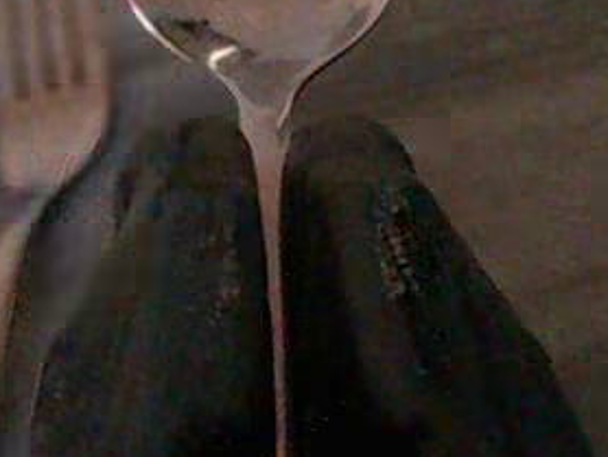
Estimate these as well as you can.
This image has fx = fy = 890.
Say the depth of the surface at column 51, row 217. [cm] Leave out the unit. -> 13.1
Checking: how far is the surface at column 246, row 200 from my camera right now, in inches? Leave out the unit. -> 3.2
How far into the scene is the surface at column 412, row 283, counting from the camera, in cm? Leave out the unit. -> 7.2
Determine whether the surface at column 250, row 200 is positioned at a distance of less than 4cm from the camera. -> No
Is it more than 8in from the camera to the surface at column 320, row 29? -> No
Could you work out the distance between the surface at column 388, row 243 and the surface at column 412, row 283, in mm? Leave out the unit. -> 4
